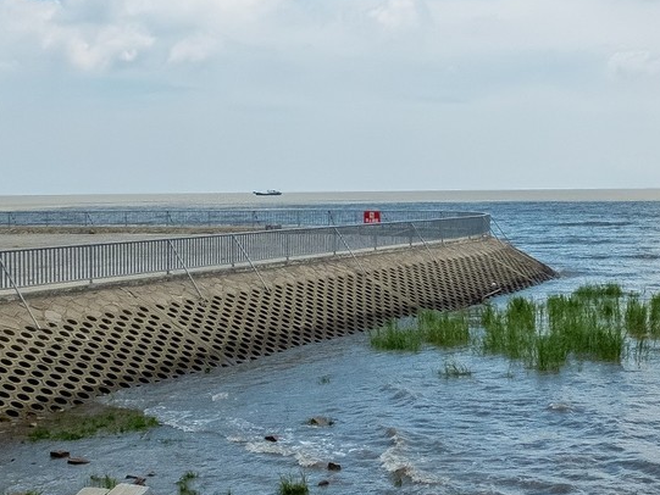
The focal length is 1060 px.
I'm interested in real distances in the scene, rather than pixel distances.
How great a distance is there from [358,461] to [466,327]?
42.8 ft

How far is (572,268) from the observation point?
56227 millimetres

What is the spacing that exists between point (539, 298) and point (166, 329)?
63.7ft

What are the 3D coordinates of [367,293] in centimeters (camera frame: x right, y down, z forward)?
(122, 145, 3343)

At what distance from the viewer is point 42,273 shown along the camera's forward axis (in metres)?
25.0

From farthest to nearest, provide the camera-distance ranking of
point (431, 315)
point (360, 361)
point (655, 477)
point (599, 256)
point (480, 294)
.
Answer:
point (599, 256)
point (480, 294)
point (431, 315)
point (360, 361)
point (655, 477)

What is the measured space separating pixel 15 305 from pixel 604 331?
44.7 feet

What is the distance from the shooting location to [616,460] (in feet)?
50.1

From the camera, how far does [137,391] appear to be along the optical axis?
72.7ft

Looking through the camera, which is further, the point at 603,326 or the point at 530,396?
the point at 603,326

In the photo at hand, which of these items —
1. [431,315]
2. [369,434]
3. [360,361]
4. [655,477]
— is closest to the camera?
[655,477]

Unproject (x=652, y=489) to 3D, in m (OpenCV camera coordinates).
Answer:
(4.27, 3.23, 13.64)

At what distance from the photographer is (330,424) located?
1862 cm

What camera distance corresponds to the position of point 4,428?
18.9m

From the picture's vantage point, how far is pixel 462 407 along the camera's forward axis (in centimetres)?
1969

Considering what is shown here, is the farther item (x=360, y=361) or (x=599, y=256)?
(x=599, y=256)

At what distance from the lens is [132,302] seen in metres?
25.5

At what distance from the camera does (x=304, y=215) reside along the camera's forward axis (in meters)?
63.2

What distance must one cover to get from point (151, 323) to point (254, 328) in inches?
129

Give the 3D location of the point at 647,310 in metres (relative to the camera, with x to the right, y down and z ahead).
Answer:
(9.66, 1.93, 31.32)

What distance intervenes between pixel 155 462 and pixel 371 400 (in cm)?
579

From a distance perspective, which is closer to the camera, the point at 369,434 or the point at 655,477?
the point at 655,477

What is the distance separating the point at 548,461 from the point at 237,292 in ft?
47.7
